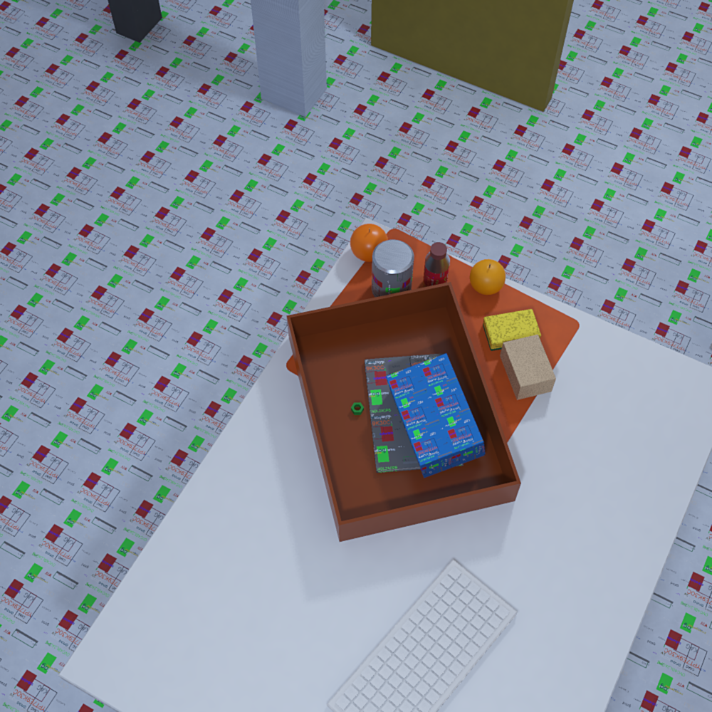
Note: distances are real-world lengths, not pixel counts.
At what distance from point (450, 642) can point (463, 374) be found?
48.0cm

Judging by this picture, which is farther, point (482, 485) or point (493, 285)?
point (493, 285)

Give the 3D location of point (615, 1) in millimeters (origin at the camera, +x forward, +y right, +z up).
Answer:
(3637, 901, 1230)

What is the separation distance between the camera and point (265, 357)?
9.587 ft

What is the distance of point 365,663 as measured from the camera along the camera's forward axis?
5.228 ft

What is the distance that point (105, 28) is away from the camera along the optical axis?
3.57 m

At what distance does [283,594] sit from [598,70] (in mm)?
2426

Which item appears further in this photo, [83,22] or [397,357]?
[83,22]

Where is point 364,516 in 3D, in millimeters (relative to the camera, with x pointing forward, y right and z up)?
(1648, 14, -252)

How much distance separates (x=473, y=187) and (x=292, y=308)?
2.297 feet

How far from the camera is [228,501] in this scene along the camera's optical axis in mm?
1741

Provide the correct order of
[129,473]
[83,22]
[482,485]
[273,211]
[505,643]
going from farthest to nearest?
[83,22] → [273,211] → [129,473] → [482,485] → [505,643]

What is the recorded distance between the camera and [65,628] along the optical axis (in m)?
2.54

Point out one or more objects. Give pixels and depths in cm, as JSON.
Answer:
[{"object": "can", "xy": [391, 268], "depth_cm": 184.4}, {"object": "box", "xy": [436, 415], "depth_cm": 172.8}]

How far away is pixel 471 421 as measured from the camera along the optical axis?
67.50 inches

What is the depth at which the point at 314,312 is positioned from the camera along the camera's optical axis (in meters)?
1.84

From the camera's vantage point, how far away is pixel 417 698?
1.56 metres

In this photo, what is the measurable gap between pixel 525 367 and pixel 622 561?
1.186ft
